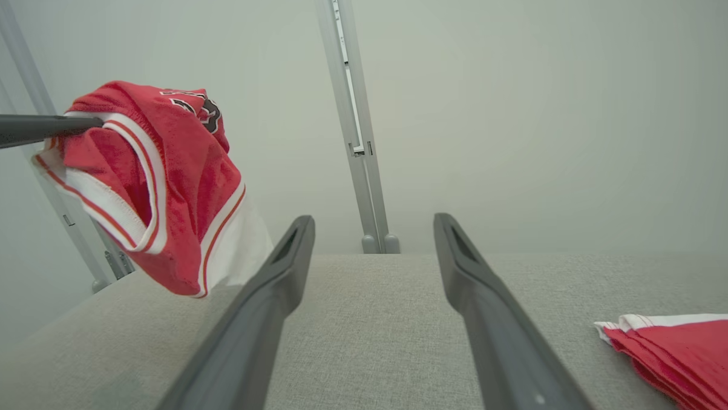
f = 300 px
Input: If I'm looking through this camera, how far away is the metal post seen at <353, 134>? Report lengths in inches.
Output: 29 inches.
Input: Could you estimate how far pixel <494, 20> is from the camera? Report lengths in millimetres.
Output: 578 millimetres.
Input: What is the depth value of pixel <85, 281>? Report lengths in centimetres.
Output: 86 centimetres.
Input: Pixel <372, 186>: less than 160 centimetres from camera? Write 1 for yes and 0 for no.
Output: 1
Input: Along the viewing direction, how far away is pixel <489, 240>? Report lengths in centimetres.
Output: 75 centimetres.
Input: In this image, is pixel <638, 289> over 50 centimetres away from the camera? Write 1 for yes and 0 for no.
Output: 0
